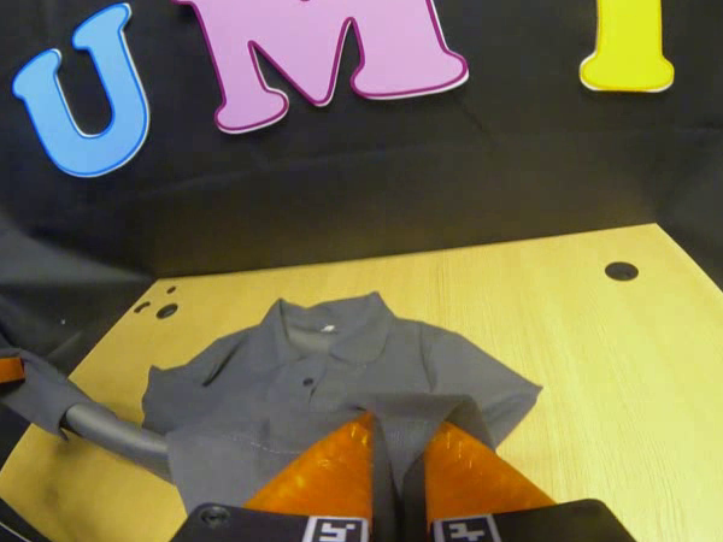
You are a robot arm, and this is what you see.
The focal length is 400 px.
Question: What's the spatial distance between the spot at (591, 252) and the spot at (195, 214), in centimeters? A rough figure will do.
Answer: Around 70 centimeters, point to point.

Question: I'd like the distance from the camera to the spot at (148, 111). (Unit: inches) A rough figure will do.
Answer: Looks like 19 inches.

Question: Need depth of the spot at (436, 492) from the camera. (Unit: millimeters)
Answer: About 92 millimeters from the camera.

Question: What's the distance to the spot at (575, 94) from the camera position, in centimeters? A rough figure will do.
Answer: 41 centimeters.

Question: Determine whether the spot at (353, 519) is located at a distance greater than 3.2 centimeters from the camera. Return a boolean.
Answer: true

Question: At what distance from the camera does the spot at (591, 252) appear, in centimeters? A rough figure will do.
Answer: About 56 centimeters.

